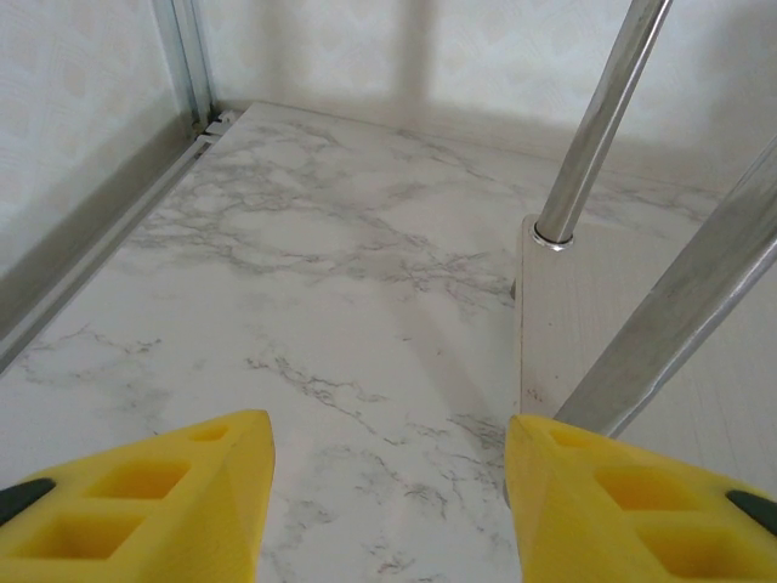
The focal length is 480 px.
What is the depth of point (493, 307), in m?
0.370
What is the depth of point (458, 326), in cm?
35.6
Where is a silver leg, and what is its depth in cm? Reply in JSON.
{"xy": [554, 227], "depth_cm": 31.7}
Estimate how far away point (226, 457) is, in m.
0.072
